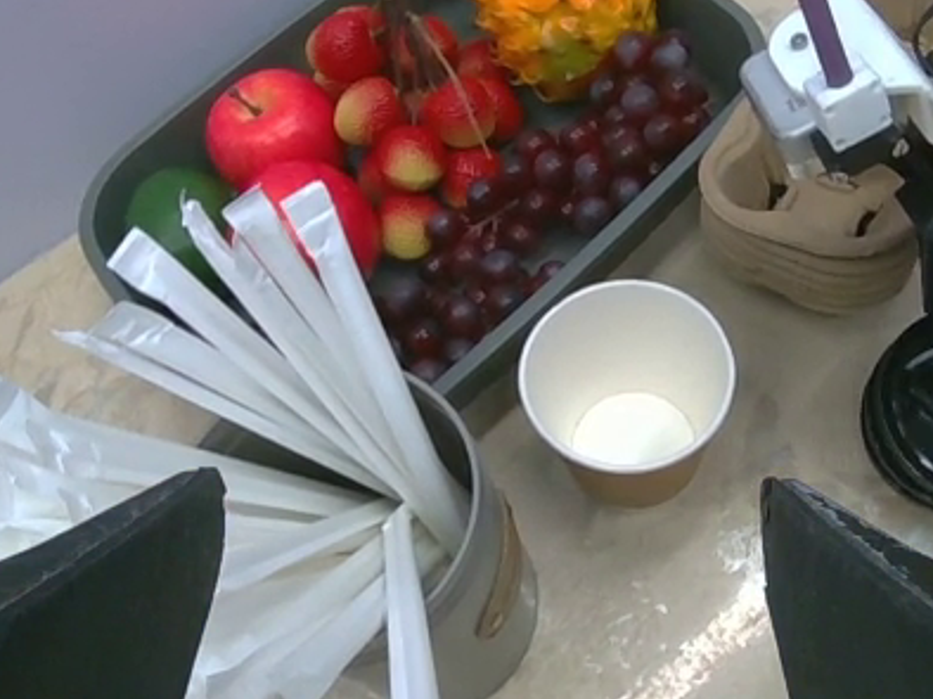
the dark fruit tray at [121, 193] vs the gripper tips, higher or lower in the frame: Higher.
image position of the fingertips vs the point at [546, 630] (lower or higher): Higher.
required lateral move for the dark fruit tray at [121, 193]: Left.
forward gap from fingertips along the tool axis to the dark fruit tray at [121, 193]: 32.3 cm.
